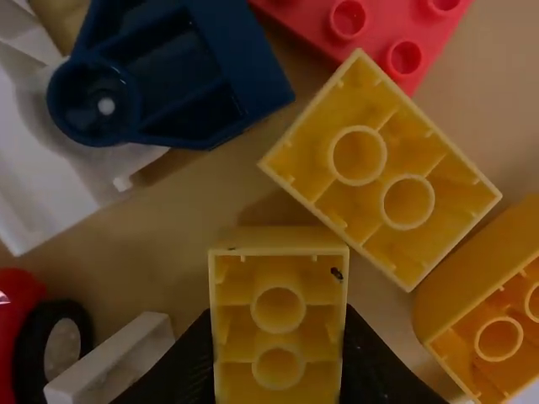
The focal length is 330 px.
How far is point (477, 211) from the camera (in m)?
0.075
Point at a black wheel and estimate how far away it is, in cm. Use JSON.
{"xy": [52, 337], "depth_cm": 8.1}
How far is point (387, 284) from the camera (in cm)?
10.3
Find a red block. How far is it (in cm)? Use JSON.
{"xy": [370, 34], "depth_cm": 7.7}
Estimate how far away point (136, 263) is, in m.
0.097
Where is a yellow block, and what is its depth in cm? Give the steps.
Pixel: (279, 285)
Edge pixels: (210, 315), (344, 315)
Size in the image = 344 - 210 = 134 px
Physical size ≈ 3.0 cm
Depth = focal length × physical size / size in the image = 330 × 3.0 / 134 = 7.4 cm
